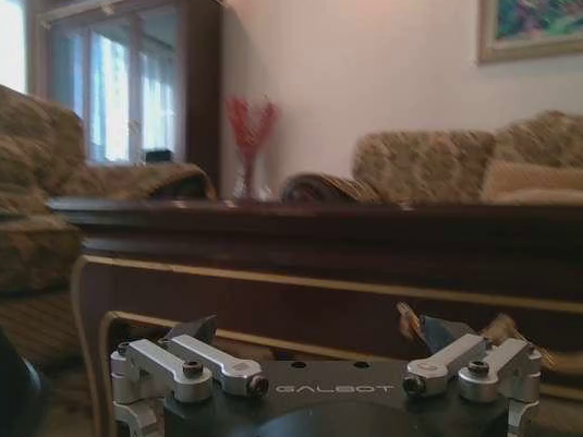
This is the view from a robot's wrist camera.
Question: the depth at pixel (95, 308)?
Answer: 0.767 meters

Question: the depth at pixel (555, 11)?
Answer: 2.260 meters

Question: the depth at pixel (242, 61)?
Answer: 3.192 meters

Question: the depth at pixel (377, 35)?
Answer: 2.722 meters

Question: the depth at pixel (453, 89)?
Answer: 2.508 meters

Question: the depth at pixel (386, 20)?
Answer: 2.696 meters

